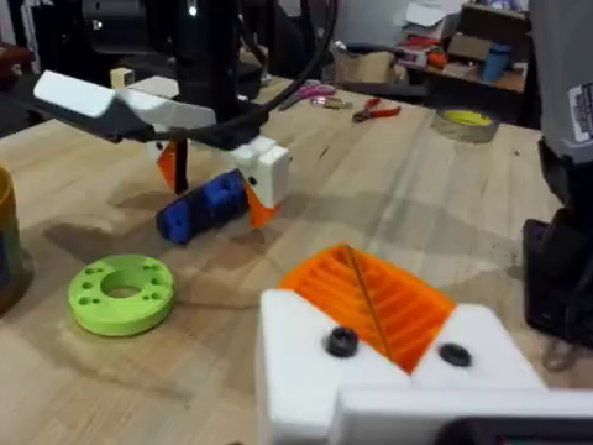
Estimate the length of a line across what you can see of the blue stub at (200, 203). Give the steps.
Actual size ~ 4.9 cm
Edge pixels: (193, 190), (214, 228)
Apparent size = sqrt((214 - 193)**2 + (228 - 190)**2) = 43 px
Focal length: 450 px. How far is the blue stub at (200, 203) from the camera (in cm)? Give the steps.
Depth = focal length * actual size / apparent size = 450 * 4.9 / 43 = 51.3 cm
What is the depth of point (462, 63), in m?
1.932
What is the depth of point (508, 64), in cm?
185.9
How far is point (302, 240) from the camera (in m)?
0.492
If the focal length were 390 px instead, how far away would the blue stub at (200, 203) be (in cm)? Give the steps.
Depth = focal length * actual size / apparent size = 390 * 4.9 / 43 = 44.4 cm
